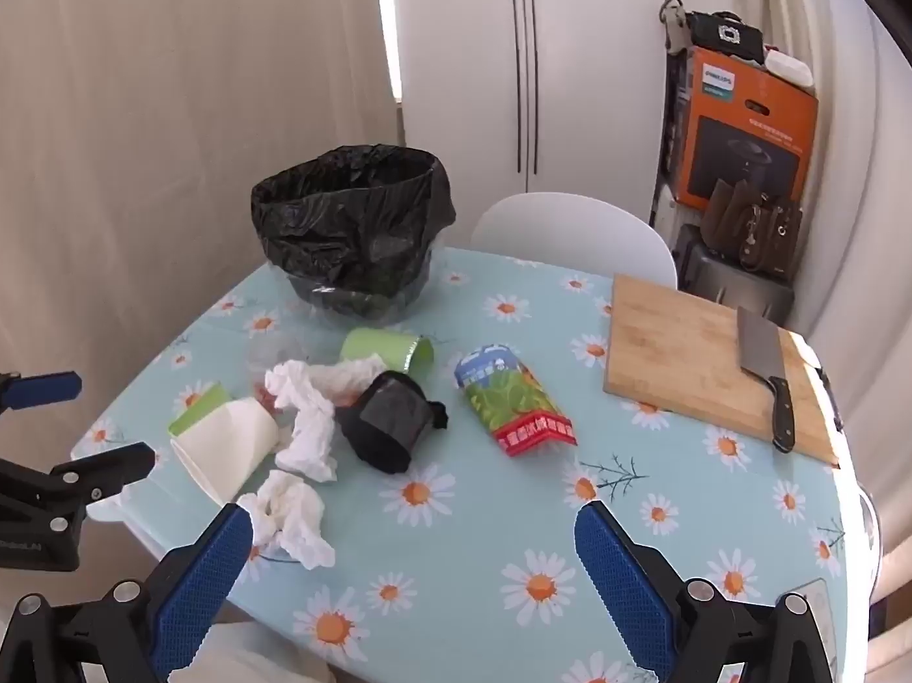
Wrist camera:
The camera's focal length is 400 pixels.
Suppose the cutting board @ x=671, y=342 gets bumped rightward in the photo. Does that move it toward the centre?
a: no b: yes
a
Which image direction, left or right, takes a centred tool toward the cutting board @ x=671, y=342?
a: right b: left
a
